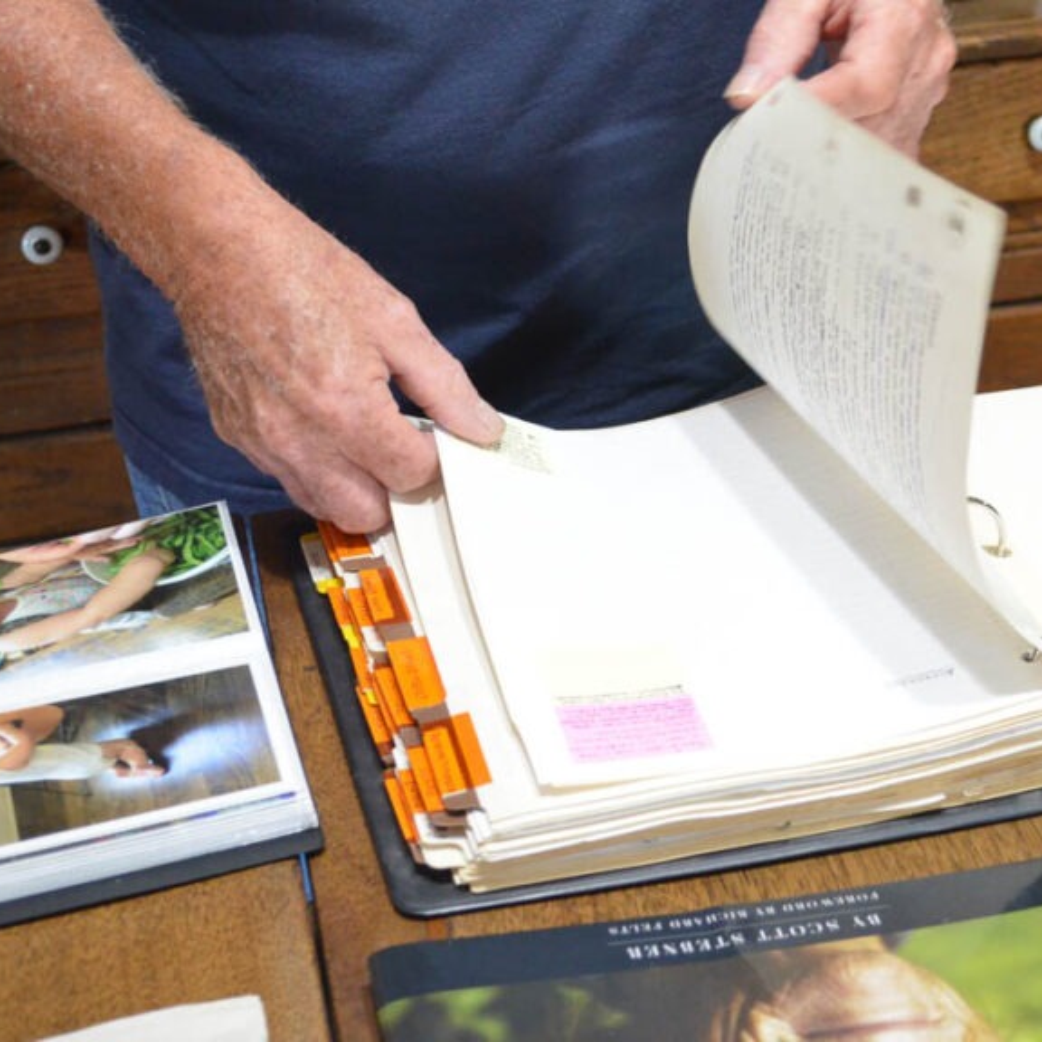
<question>What depth does the camera see the typed document page @ (851, 297) at?</question>
<answer>110.9 cm.</answer>
